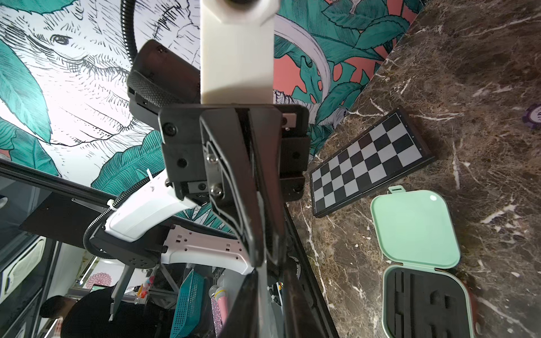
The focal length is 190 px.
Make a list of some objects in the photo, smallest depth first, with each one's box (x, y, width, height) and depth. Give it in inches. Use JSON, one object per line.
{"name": "mint green case", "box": [371, 186, 104, 152], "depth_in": 11.5}
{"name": "black white checkerboard", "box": [310, 109, 124, 108], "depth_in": 15.6}

